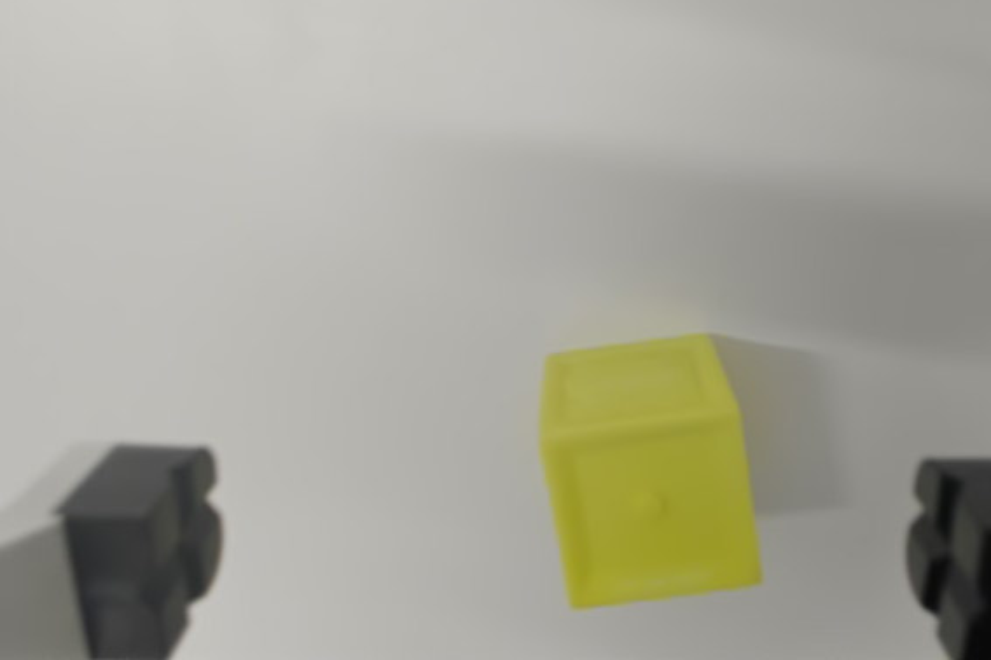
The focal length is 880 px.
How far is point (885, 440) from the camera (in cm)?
28.9
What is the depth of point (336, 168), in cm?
26.9
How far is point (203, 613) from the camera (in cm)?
30.7
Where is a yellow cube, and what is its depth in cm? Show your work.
Location: (642, 449)
Endpoints: (629, 343), (663, 596)
Size in the image = sqrt((663 - 629)^2 + (596 - 343)^2) = 255 px
Real size: about 7.4 cm
Distance = focal length * real size / size in the image = 880 * 7.4 / 255 = 25.5 cm
